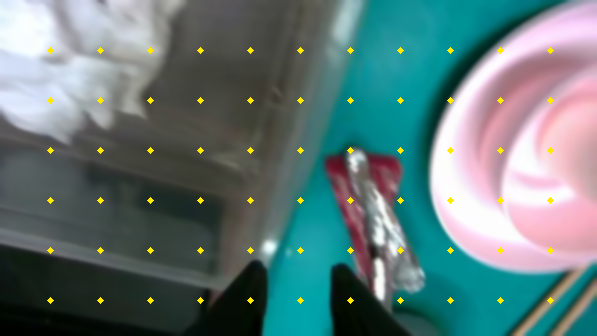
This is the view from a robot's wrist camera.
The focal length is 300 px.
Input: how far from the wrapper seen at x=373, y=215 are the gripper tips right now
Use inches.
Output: 4.6 inches
